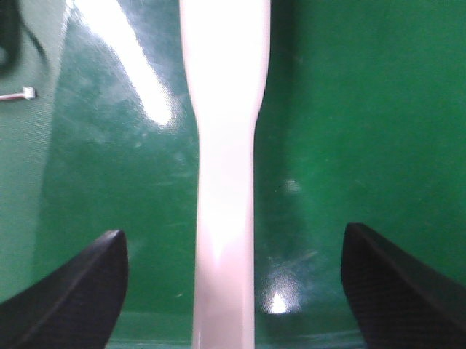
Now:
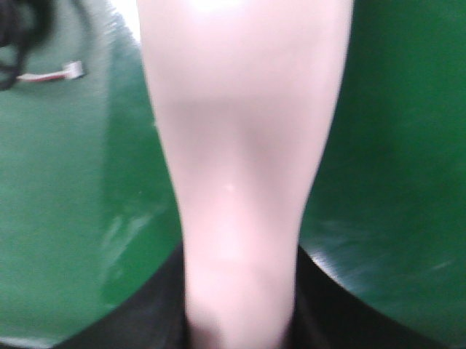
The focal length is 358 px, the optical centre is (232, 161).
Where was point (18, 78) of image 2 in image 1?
out of view
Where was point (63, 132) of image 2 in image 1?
[15, 142]
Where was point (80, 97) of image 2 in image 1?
[31, 115]
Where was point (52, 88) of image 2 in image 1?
[10, 107]
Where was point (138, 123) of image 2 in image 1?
[75, 136]
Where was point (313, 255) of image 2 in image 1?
hidden
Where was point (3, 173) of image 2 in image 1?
out of view
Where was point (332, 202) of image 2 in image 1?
hidden
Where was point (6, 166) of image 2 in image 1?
out of view
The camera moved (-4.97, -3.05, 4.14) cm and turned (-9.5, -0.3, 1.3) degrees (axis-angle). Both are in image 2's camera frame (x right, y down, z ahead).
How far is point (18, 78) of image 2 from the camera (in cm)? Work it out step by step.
Match in image 1: out of view, so can't triangulate
Depth ≈ 16.5 cm
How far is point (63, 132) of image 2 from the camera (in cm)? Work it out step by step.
Match in image 1: (15, 142)
Lens distortion: small
Corrected for the turn = (15, 142) rotated by (9.5, 0.3, -1.3) degrees = (12, 87)
Disparity in x = 12 − 63 = -51 px
Pixels from centre = 12 − 232 = -220 px
Depth = (focal length × move right − pixels from centre × move ahead) / disparity = (358 × (-4.97) − (-220) × 4.14) / (-51) = (-1779.26 − (-910.8)) / (-51) = -868.46 / (-51) = 17.0 cm
